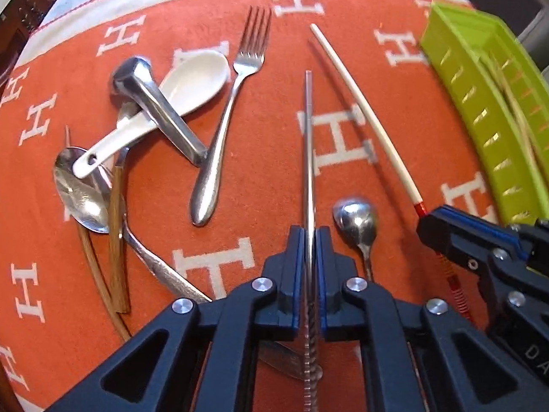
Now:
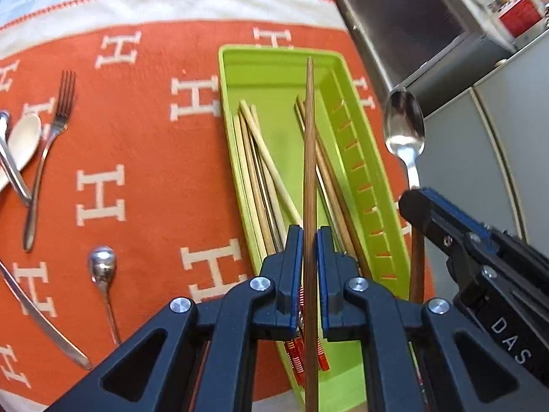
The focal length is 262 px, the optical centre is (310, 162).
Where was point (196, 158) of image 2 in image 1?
[428, 99]
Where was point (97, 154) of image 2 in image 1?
[320, 93]
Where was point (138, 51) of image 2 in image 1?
[322, 4]
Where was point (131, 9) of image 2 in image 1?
out of view
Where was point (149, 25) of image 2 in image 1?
out of view
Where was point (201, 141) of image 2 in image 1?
[425, 85]
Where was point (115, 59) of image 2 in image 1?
[298, 8]
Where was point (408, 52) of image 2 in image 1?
hidden
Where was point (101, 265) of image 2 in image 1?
[357, 219]
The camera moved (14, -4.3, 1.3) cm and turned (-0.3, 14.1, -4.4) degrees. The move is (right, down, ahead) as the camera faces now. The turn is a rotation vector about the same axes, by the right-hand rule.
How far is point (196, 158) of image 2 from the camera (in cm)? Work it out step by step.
Same point in image 1: (428, 99)
Lens distortion: too large to triangulate
Depth by eye ≈ 19.5 cm
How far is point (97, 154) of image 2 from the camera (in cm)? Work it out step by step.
Same point in image 1: (320, 93)
Lens distortion: too large to triangulate
Depth by eye ≈ 15.9 cm
